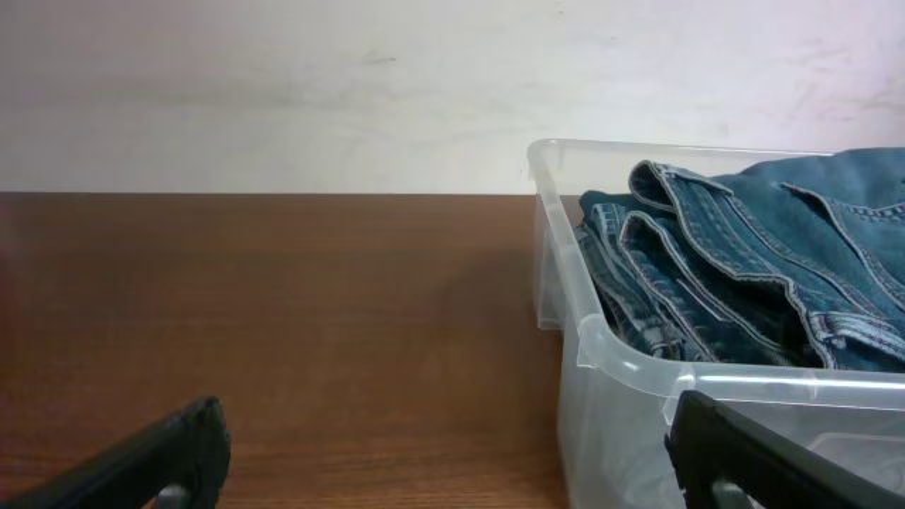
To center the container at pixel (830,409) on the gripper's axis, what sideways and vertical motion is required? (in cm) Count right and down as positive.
(13.9, 5.2)
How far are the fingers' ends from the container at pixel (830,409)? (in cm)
15.9
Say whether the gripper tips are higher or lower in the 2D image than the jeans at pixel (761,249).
lower
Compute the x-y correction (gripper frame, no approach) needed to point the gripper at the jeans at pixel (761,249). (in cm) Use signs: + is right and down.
(18.7, 4.6)
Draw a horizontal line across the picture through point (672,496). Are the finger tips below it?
no
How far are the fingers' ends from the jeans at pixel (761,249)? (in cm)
26.3
